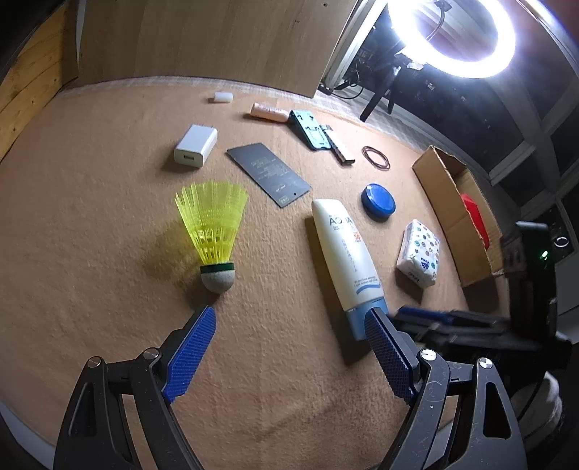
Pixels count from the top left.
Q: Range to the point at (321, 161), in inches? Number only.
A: 11.0
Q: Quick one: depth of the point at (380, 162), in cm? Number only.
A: 33.5
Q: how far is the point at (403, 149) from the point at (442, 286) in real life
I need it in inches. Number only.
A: 11.8
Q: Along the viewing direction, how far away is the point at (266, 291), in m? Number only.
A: 0.184
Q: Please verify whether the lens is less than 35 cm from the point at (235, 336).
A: yes
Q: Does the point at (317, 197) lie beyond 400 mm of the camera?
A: no
